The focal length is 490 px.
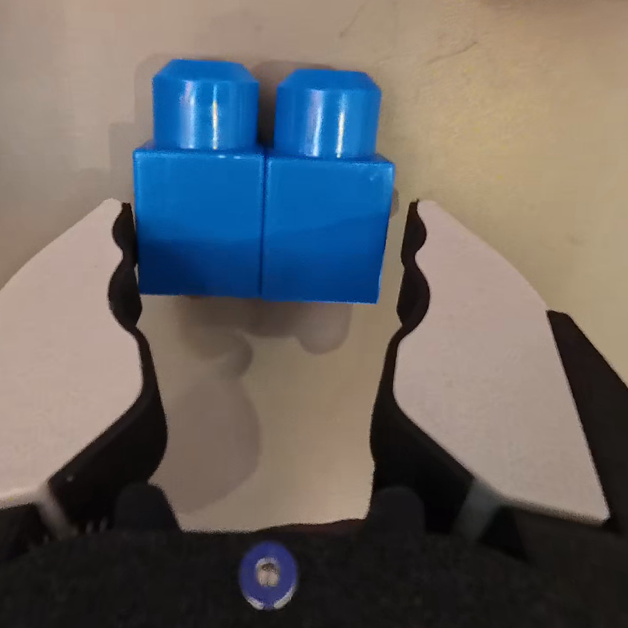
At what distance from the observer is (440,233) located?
0.111 metres

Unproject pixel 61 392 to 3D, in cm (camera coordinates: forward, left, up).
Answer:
(7.2, 3.8, -1.1)

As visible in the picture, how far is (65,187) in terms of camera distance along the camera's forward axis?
0.138 meters

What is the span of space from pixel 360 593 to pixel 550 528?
0.026 metres

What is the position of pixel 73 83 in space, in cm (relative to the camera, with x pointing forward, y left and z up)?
(12.3, 6.9, 6.6)

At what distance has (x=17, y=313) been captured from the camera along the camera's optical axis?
0.083 metres

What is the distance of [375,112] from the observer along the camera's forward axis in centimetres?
11.5

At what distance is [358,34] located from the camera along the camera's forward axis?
0.414 ft

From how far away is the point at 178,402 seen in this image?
0.588 feet

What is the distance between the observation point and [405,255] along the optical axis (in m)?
0.122

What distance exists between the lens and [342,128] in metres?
0.112

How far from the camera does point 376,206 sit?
11.8 centimetres

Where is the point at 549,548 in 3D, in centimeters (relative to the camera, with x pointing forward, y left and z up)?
(6.3, -2.6, -2.5)
